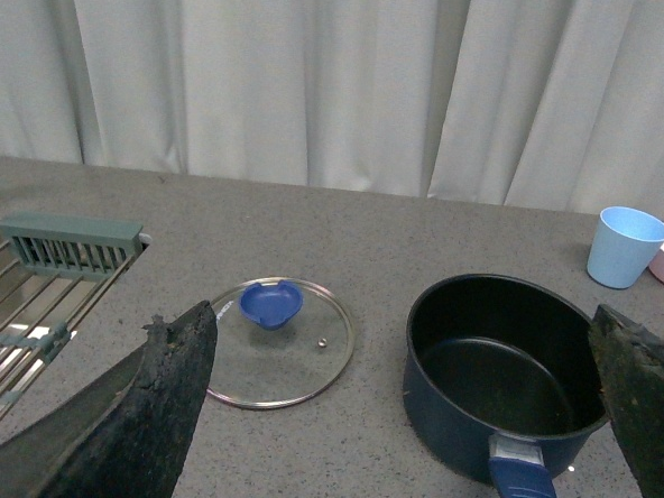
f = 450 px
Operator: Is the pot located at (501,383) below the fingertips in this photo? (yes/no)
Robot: yes
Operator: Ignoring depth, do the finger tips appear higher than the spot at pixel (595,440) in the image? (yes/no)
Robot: yes
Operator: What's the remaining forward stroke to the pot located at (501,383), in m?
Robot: 0.217 meters
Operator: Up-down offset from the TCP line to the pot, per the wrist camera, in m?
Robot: down 0.265 meters
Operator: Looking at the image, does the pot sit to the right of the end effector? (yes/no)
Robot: yes
